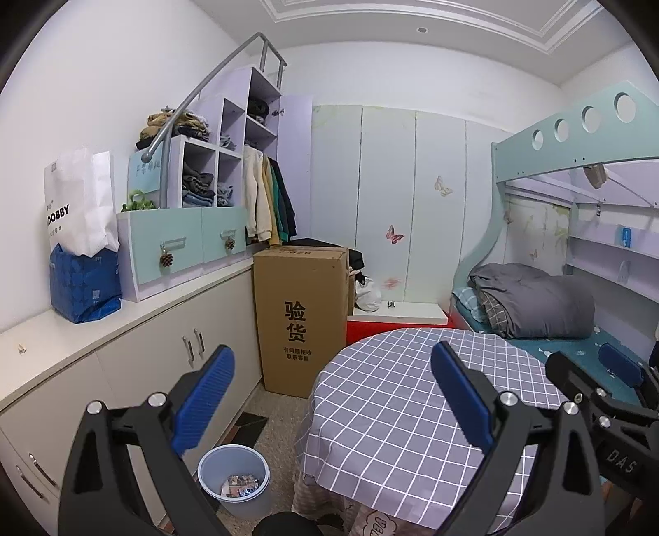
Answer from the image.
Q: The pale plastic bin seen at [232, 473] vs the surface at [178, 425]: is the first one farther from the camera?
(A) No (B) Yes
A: (B) Yes
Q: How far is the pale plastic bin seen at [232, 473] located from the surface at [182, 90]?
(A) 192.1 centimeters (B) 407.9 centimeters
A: (A) 192.1 centimeters
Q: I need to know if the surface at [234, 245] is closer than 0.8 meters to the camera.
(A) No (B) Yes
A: (A) No
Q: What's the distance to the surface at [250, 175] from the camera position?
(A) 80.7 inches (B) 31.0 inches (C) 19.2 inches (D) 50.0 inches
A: (D) 50.0 inches
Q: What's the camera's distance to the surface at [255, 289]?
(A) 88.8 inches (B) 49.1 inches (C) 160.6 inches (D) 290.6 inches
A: (B) 49.1 inches
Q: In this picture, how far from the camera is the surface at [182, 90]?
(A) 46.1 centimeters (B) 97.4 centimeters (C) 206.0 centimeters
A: (B) 97.4 centimeters
